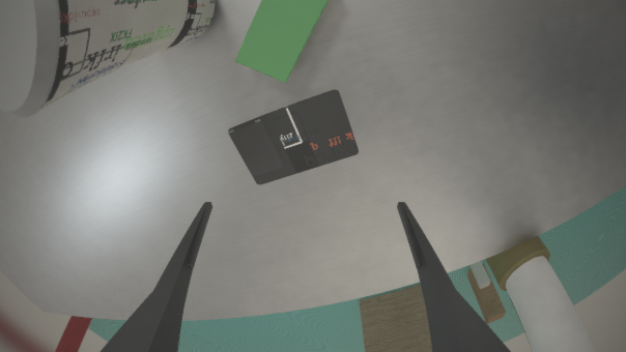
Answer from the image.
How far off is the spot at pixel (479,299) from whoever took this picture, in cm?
About 149.5 cm.

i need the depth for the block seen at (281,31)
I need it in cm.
About 13.2 cm.

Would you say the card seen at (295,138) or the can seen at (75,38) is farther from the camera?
The card.

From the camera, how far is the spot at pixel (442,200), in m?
About 0.234 m.

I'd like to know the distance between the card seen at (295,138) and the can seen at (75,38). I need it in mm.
About 161 mm.

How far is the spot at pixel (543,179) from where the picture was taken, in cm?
About 22.2 cm.

